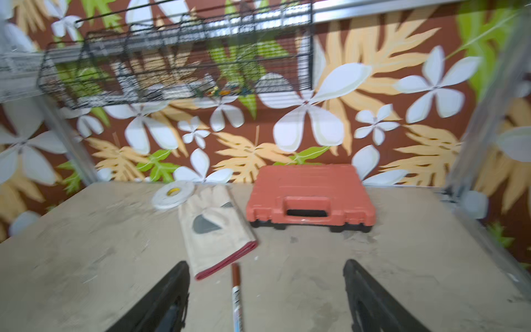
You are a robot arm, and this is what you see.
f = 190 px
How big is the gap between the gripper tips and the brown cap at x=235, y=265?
about 296 mm

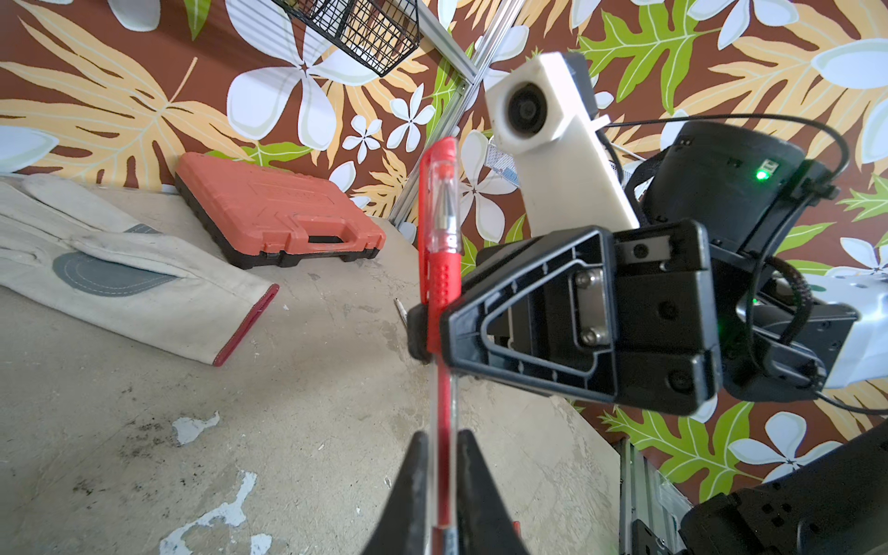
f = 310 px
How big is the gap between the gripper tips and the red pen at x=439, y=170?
about 80 mm

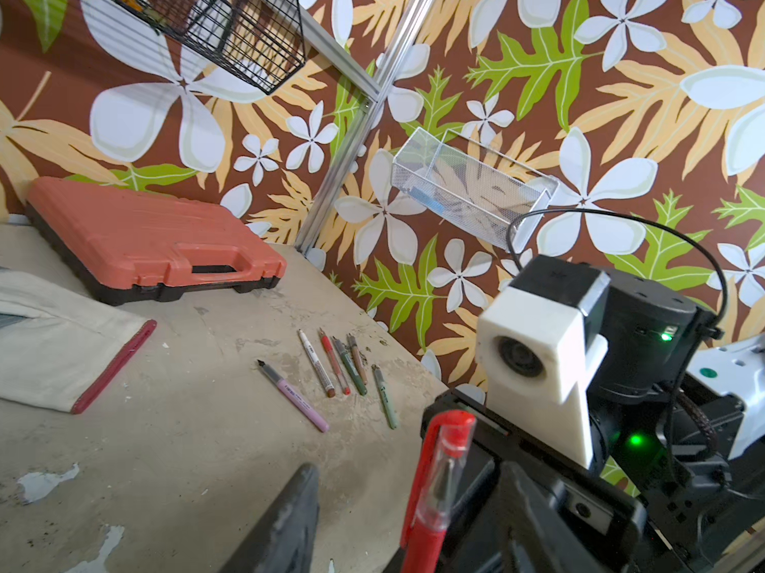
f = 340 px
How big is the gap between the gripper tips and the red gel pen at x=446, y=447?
about 14 mm

